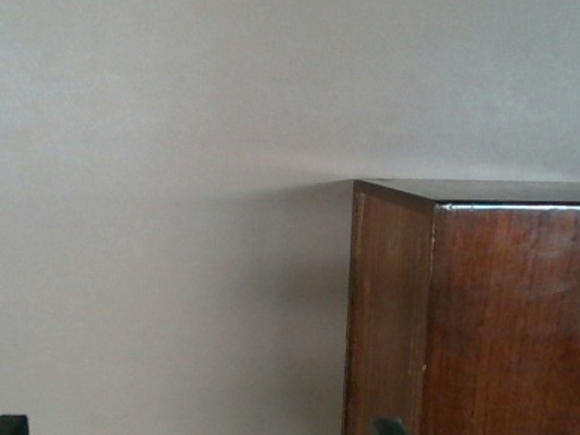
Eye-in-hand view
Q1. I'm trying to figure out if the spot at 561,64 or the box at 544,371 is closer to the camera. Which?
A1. The box at 544,371.

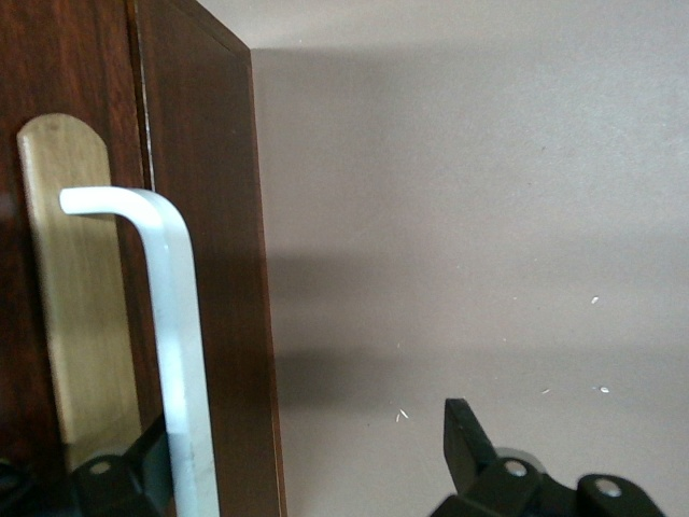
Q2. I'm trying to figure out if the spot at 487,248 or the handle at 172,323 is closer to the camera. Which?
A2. The handle at 172,323.

